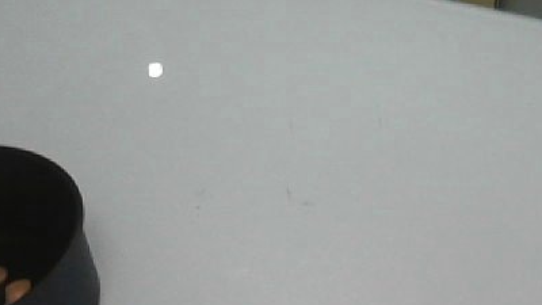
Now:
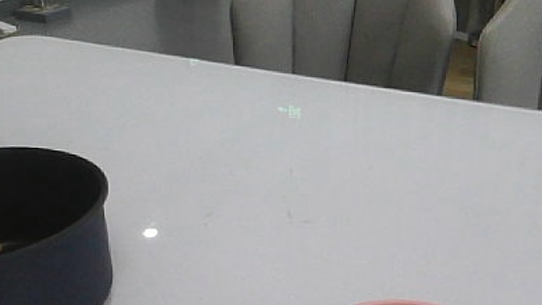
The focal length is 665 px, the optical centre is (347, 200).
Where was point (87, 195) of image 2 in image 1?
[63, 199]
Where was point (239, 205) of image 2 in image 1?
[233, 177]
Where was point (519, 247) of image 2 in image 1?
[536, 237]
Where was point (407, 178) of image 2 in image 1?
[417, 134]
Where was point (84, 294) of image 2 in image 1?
out of view
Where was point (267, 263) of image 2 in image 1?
[264, 263]
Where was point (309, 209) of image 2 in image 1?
[310, 183]
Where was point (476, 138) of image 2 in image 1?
[496, 73]
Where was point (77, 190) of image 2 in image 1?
[53, 191]
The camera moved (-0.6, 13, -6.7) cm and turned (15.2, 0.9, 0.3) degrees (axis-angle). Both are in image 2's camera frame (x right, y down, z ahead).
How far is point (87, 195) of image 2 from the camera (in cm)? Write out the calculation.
Same point in image 1: (63, 199)
Lens distortion: small
Corrected for the turn = (63, 199) rotated by (-15.2, -0.9, -0.3) degrees = (40, 382)
Parallax in y = 382 - 195 = 187 px
Pixels from centre = 382 - 200 = 182 px
Depth = (focal length * move down - pixels from centre * move ahead) / parallax = (665 * 13 - 182 * (-6.7)) / 187 = (8645 - (-1219.4)) / 187 = 9864.4 / 187 = 52.8 cm
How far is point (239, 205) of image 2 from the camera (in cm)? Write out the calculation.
Same point in image 1: (233, 177)
Lens distortion: small
Corrected for the turn = (233, 177) rotated by (-15.2, -0.9, -0.3) degrees = (219, 357)
Parallax in y = 357 - 205 = 152 px
Pixels from centre = 357 - 200 = 157 px
Depth = (focal length * move down - pixels from centre * move ahead) / parallax = (665 * 13 - 157 * (-6.7)) / 152 = (8645 - (-1051.9)) / 152 = 9696.9 / 152 = 63.8 cm
